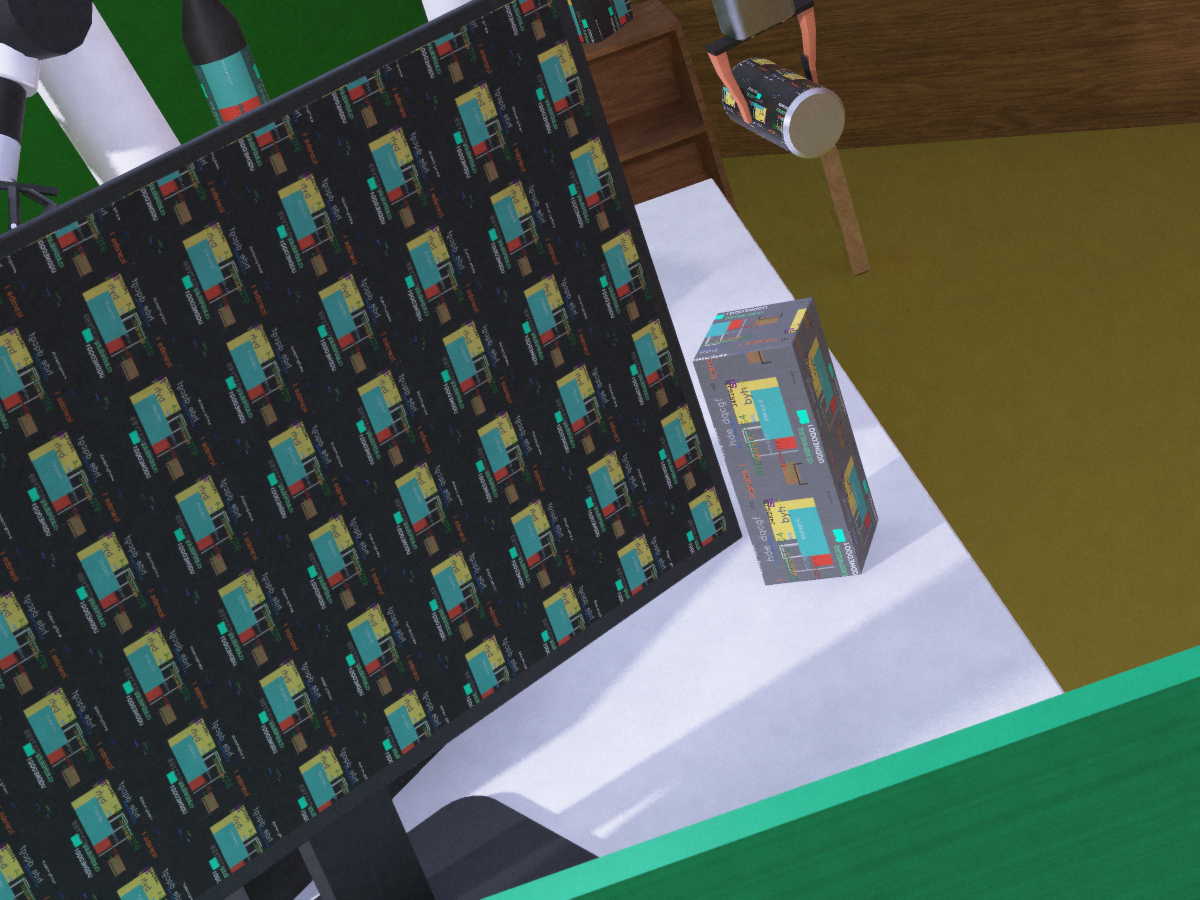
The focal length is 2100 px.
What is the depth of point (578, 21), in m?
2.786
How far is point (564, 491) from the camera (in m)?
1.239
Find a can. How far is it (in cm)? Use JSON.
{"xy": [787, 108], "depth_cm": 188.9}
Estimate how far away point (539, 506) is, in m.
1.230
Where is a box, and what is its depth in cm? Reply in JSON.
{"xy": [787, 441], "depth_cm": 140.9}
